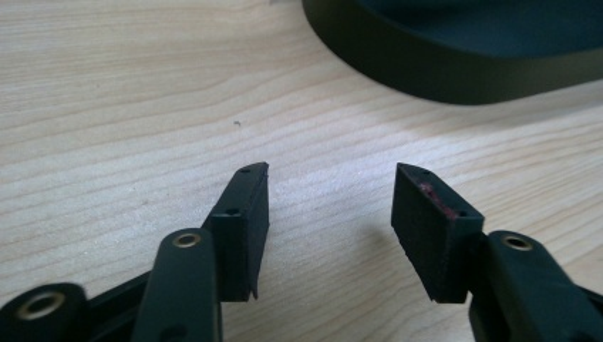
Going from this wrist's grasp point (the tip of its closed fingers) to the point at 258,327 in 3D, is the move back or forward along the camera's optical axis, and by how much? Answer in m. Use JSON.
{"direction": "back", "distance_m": 0.020}

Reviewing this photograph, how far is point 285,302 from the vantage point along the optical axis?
0.319ft

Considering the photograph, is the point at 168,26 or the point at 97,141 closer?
the point at 97,141

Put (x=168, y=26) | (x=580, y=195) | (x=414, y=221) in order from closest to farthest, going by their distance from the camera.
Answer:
(x=414, y=221), (x=580, y=195), (x=168, y=26)

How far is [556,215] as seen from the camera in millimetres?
123

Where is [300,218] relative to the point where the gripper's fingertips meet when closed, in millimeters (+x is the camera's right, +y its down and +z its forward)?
(-10, 10, -2)

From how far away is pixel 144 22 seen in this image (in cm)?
15.2

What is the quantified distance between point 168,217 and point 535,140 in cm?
16.1

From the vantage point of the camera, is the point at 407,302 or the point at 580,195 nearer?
the point at 407,302

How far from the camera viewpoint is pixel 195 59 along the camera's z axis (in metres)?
0.144

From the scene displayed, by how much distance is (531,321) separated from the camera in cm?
4.6

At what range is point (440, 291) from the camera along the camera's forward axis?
0.237ft

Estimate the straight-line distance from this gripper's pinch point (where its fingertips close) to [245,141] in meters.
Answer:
0.039

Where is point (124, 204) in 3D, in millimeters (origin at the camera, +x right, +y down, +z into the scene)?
(-62, 11, 107)

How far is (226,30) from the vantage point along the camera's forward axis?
0.509ft

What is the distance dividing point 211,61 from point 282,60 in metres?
0.033

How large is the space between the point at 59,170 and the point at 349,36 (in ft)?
0.422

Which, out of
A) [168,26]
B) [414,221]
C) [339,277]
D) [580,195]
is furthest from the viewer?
[168,26]

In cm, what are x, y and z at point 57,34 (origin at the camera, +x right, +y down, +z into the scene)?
(-11.3, -6.3, 14.2)

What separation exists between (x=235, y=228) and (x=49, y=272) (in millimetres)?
71

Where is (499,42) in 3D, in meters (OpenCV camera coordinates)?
(0.112, -0.073, 0.173)

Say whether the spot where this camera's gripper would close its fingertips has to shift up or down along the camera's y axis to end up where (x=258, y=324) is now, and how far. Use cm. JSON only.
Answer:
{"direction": "down", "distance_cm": 3.9}

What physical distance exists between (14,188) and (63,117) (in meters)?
0.032

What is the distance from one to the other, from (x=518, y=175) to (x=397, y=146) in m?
0.053

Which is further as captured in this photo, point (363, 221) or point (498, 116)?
point (498, 116)

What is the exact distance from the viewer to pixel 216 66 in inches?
5.62

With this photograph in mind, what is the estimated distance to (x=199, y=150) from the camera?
0.395 ft
